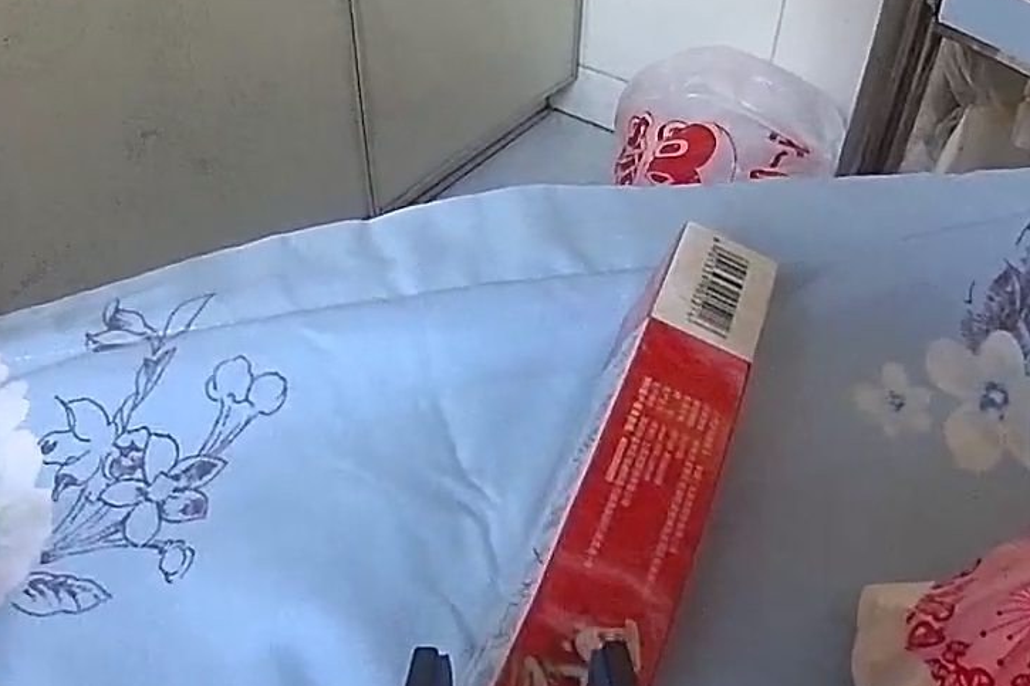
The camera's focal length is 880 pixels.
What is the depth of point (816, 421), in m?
0.21
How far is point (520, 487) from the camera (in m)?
0.20
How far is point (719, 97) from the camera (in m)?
0.80
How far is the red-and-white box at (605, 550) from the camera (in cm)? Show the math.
Physical size ≈ 2.6 cm
Endpoints: (541, 527), (687, 580)
Size in the image = sqrt((687 - 541)^2 + (580 - 527)^2) = 155 px
Distance from the camera = focal length * physical size / size in the image = 880 * 2.6 / 155 = 14.8 cm
